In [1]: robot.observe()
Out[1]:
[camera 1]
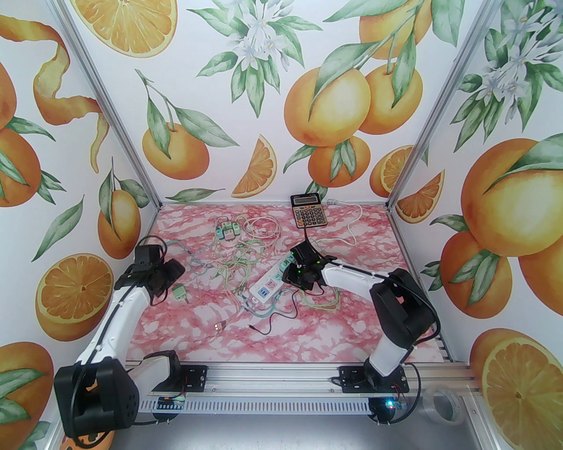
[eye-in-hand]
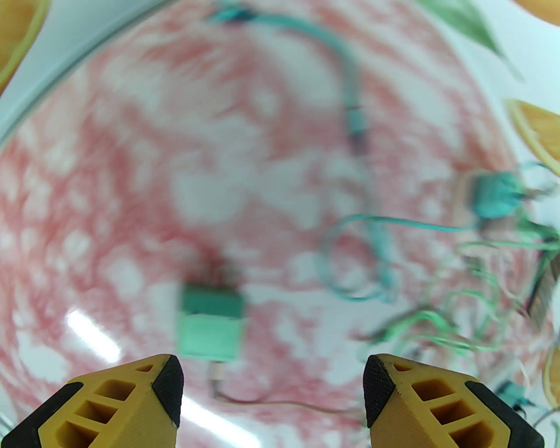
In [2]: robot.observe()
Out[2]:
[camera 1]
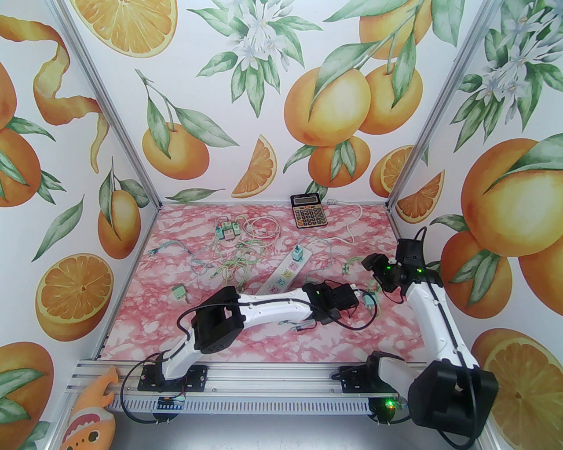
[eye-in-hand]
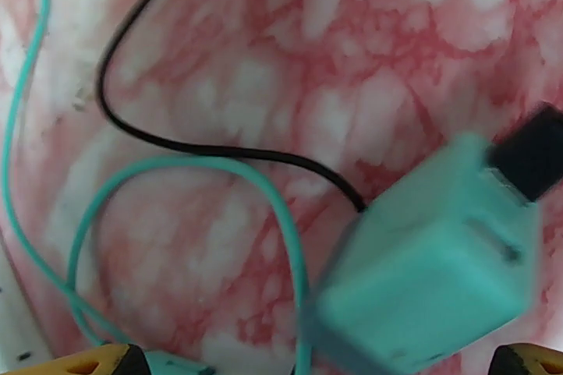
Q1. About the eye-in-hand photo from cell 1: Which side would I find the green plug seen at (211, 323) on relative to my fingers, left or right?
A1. Left.

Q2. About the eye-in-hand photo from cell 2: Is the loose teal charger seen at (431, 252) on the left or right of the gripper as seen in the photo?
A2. Right.

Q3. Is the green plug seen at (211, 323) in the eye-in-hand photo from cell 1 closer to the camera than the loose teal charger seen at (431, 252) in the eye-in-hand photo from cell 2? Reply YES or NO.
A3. NO.

